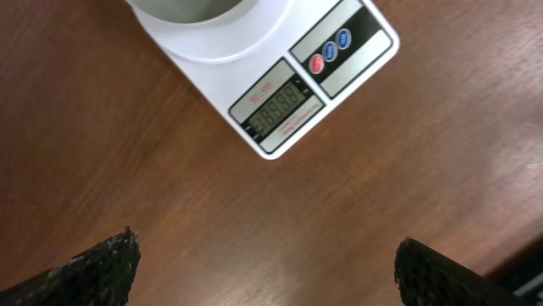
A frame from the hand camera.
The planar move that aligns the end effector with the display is 0.4 inches right and 0.2 inches up.
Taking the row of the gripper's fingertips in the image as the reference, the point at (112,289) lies below it.
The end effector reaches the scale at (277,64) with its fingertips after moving 0.2 inches right, 1.5 inches up and 6.8 inches forward.
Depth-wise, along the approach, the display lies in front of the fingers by 6.5 inches.
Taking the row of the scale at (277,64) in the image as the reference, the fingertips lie below it.
